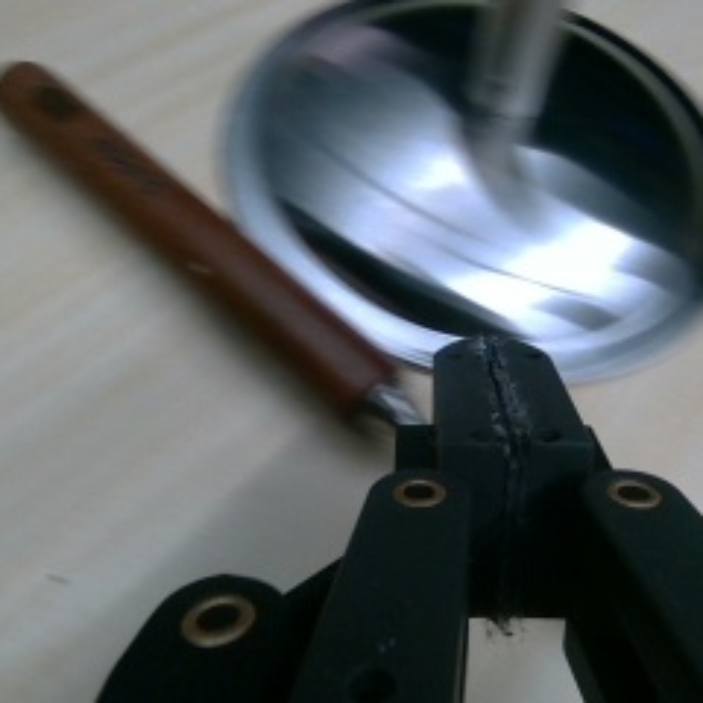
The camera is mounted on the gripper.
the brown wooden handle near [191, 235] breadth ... 1.5 cm
